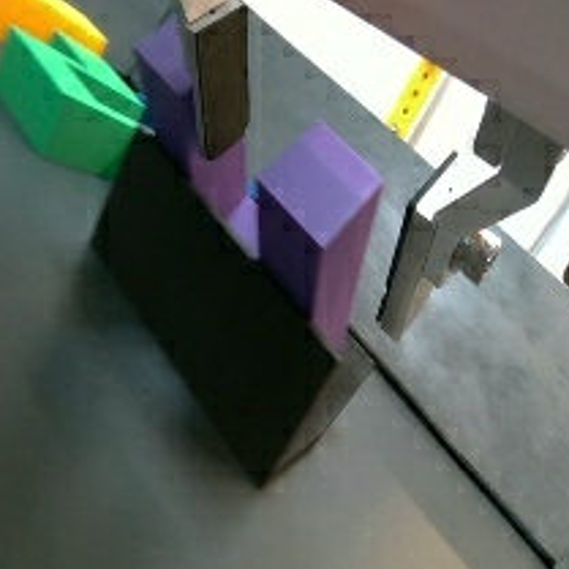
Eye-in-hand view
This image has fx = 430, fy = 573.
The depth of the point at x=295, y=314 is 15.4 centimeters.
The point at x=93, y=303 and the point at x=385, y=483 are 16.5 centimeters apart.
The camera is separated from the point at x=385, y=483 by 23.3 centimeters.
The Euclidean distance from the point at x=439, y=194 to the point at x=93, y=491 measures 10.7 centimeters.
